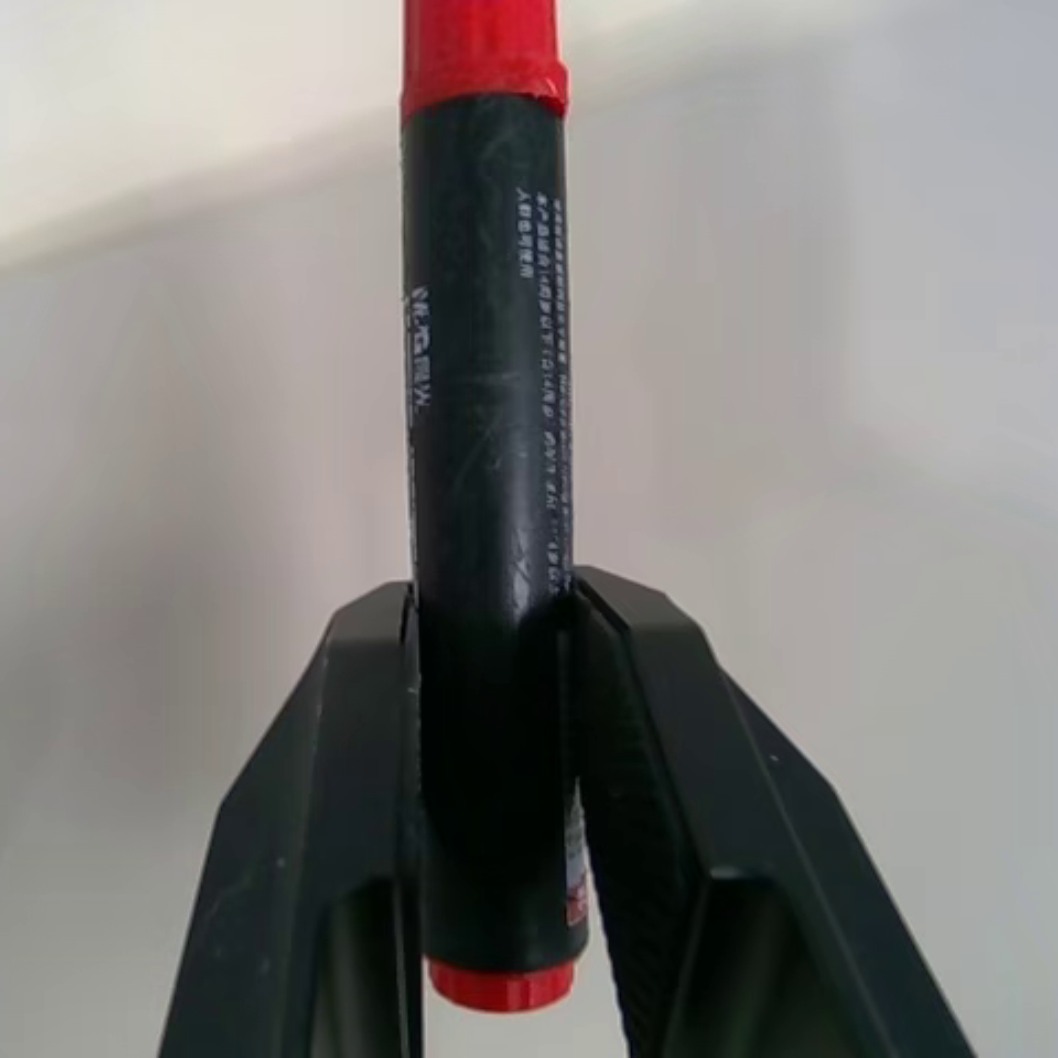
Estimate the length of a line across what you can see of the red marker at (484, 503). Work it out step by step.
Physical size ≈ 1.7 cm
Edge pixels: (410, 505), (571, 502)
Apparent size = sqrt((571 - 410)^2 + (505 - 502)^2) = 161 px
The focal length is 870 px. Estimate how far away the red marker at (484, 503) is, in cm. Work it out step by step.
Distance = focal length * physical size / apparent size = 870 * 1.7 / 161 = 9.2 cm
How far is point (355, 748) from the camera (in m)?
0.066
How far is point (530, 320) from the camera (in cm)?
8.8
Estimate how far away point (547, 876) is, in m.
0.088
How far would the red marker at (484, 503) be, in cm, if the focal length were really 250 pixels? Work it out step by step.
Distance = focal length * physical size / apparent size = 250 * 1.7 / 161 = 2.6 cm
